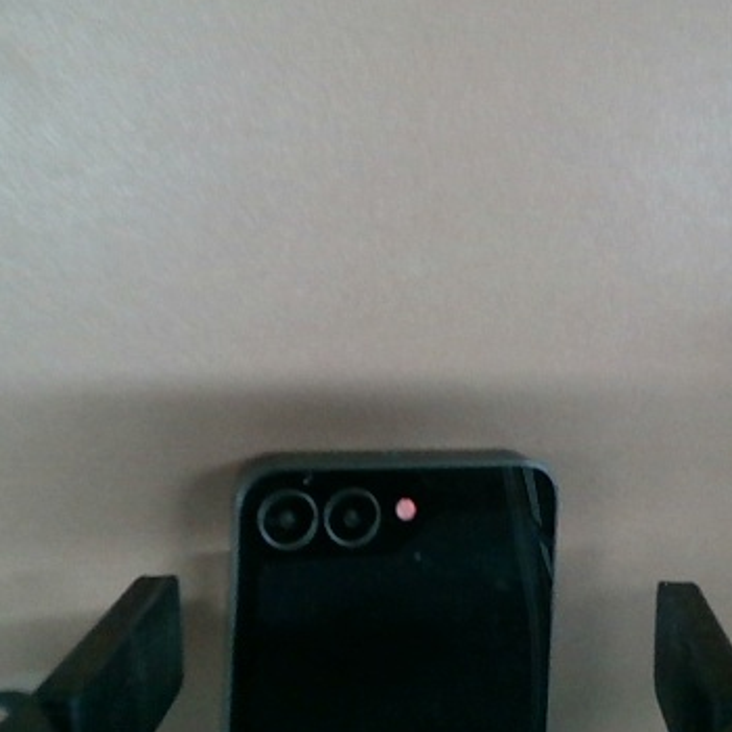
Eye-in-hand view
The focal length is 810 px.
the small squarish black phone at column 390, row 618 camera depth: 16 cm
